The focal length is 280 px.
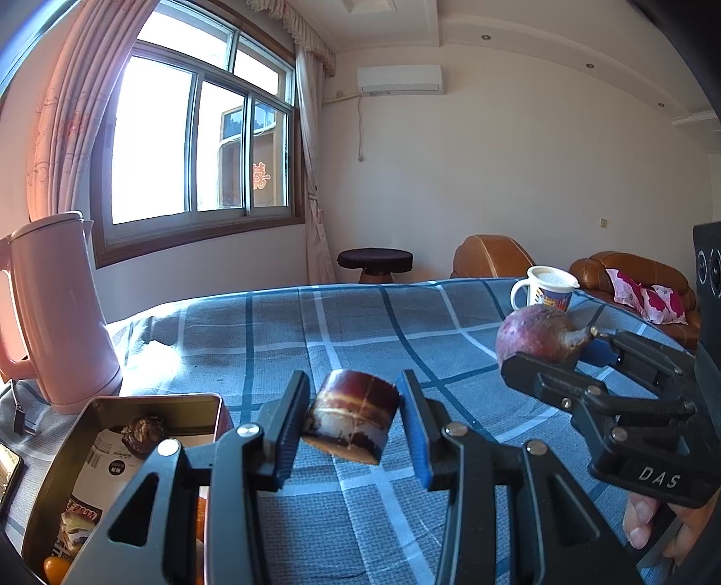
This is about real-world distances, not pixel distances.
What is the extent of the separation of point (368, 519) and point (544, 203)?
8.940ft

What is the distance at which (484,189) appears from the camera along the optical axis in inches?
81.59

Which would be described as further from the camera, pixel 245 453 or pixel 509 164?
pixel 509 164

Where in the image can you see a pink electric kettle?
(56, 310)

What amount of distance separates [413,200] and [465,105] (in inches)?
43.11

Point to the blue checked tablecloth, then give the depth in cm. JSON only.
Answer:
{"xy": [387, 333], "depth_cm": 38.5}

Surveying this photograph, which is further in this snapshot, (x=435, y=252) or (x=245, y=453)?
(x=435, y=252)

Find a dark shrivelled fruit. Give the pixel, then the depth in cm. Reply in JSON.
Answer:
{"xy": [144, 432], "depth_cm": 15.9}

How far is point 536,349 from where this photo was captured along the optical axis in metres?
0.108

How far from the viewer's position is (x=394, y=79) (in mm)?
1810

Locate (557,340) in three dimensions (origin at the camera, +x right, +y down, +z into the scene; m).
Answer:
(0.096, 0.015, 0.102)

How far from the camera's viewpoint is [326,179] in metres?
2.408

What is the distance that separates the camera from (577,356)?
0.098 meters

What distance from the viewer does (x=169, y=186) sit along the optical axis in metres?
1.049

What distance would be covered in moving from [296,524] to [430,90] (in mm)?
2797

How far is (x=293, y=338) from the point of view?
1.170ft

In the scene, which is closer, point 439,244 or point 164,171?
point 164,171

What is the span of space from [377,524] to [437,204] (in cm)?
247.4

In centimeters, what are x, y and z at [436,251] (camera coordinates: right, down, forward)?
(76.5, -51.1, 239.1)

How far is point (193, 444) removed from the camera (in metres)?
0.186

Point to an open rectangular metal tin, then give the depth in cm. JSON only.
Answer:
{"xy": [149, 402], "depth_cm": 17.7}
